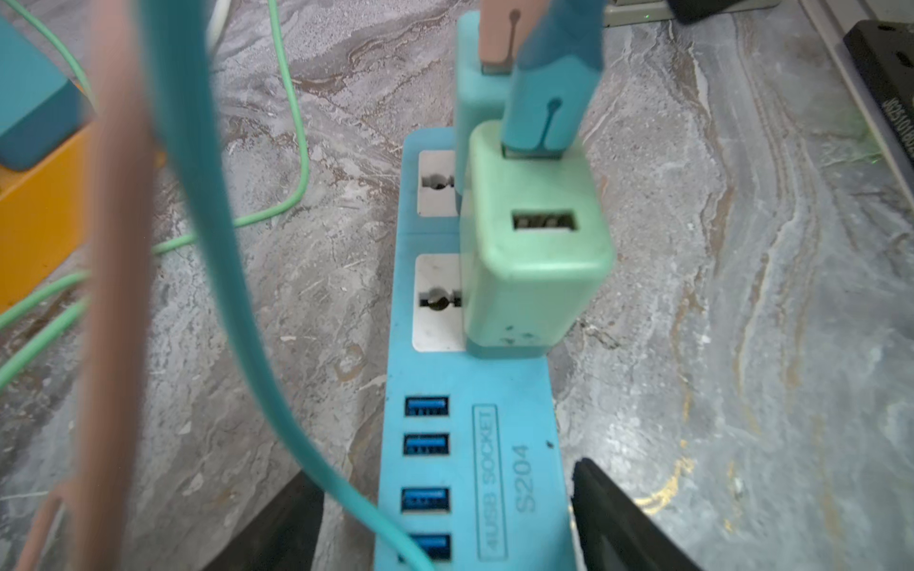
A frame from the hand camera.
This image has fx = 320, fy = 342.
1. how far left or right do the fingers have to go to be in line with the blue power strip
Measure in cm. Leave out the unit. Use signs: + is right.
0.5
